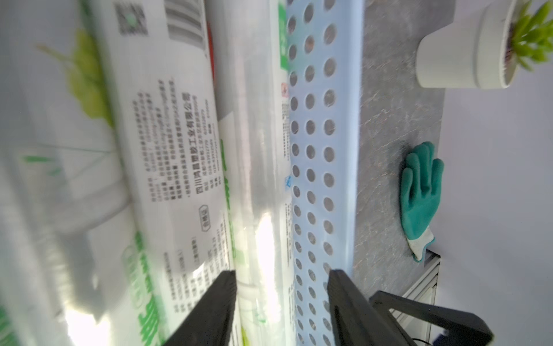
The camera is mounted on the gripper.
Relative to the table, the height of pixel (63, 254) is 4.8 cm.
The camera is 15.1 cm above the table.
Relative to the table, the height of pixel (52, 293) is 5.0 cm.
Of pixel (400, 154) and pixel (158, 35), pixel (400, 154) is lower.
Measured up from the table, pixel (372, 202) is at 0.0 cm.
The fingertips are 8.0 cm off the table.
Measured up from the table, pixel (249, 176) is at 5.1 cm.
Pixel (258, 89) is 5.4 cm above the table.
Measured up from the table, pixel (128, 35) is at 4.6 cm.
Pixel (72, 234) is 4.6 cm above the table.
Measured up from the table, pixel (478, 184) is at 4.9 cm.
